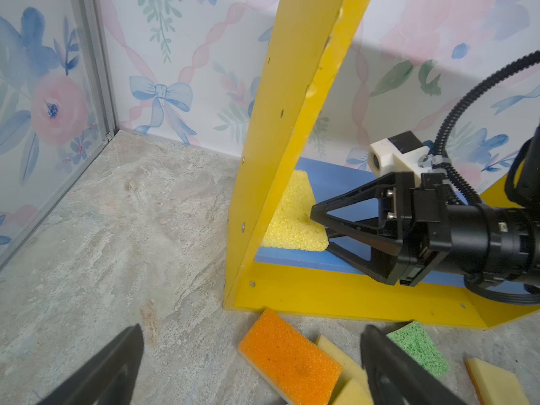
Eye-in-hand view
### For this image, is the camera closer to the spot at pixel (320, 357) or not, when compared with the spot at pixel (398, 203)? Return JSON.
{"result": false}

### Not the pixel distance, the real one: how far is the spot at pixel (167, 129) from the spot at pixel (320, 357) (inches)? Return JSON.
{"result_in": 22.4}

### Find the distance between the spot at pixel (305, 226) and the camera. (Unit: inches) Return JSON.
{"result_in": 10.6}

### Nearer to camera: the spot at pixel (384, 265), or the spot at pixel (391, 228)? Return JSON.
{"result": "spot at pixel (391, 228)"}

### Could you estimate how far the spot at pixel (110, 199) is from the camera (inches)? Return JSON.
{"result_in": 15.4}

### From where this photo was taken, how far away is the spot at pixel (167, 129) (inches)? Return JSON.
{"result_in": 22.6}

### Using depth, how far is the spot at pixel (391, 228) from the spot at pixel (305, 226) (inches)? Return JSON.
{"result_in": 3.7}

